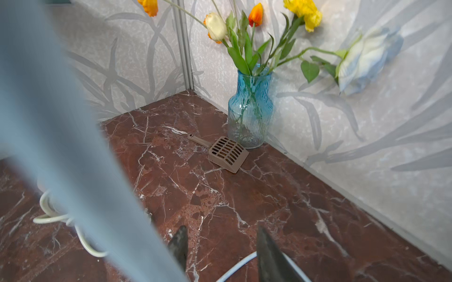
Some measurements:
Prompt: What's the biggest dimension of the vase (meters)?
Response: 0.189

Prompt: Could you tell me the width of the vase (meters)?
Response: 0.117

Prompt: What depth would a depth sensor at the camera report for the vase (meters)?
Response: 0.407

